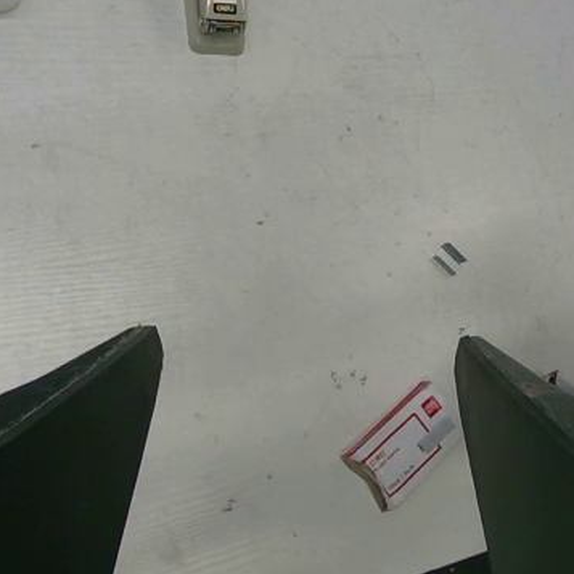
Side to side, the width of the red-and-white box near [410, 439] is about 4cm.
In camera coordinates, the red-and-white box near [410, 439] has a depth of 36cm.
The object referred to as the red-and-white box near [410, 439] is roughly 6cm long.
